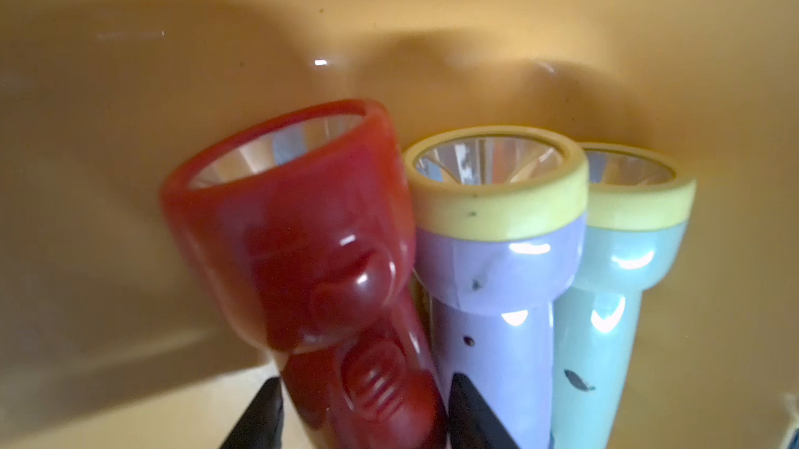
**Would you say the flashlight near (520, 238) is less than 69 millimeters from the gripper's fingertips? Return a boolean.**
True

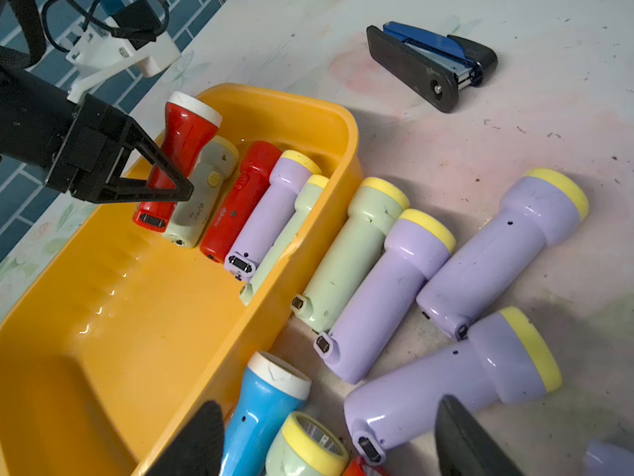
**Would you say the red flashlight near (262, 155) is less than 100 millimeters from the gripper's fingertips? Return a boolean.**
False

